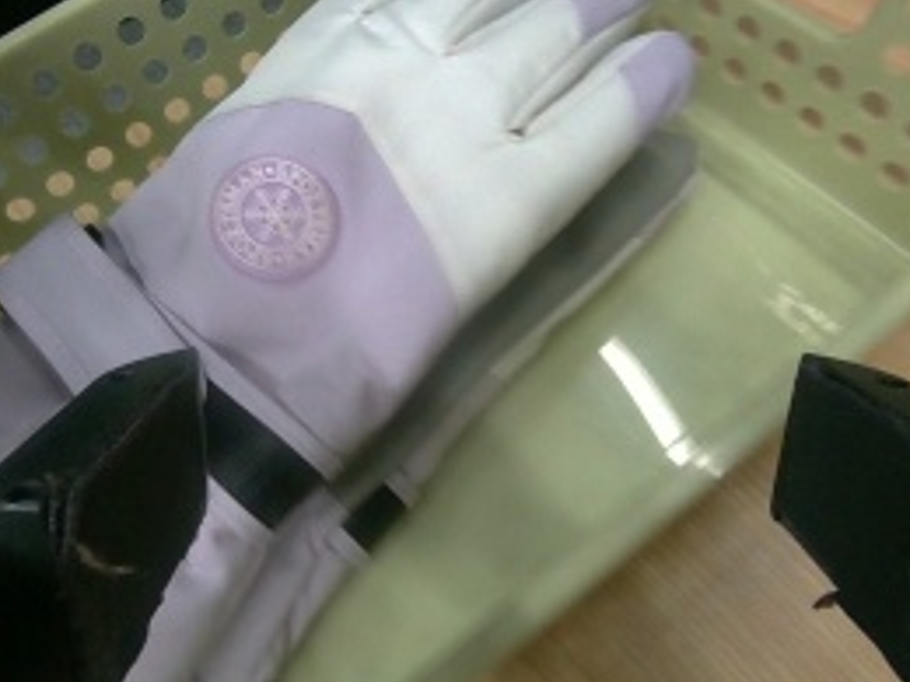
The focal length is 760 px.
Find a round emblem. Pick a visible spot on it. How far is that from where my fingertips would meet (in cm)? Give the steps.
Where the fingertips would meet: pixel (475, 407), depth ≈ 11.2 cm
Round emblem: pixel (274, 218), depth ≈ 18.0 cm
Forward = object depth - fingertip depth = 18.0 - 11.2 = 6.8 cm
Right of the fingertips ≈ -4.2 cm
Down from the fingertips ≈ -4.1 cm
Distance = √(forward² + right² + down²) = √(6.8² + (-4.2)² + (-4.1)²) = 9.0 cm
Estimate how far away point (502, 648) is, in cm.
12.0
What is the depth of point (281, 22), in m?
0.256
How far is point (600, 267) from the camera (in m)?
0.221
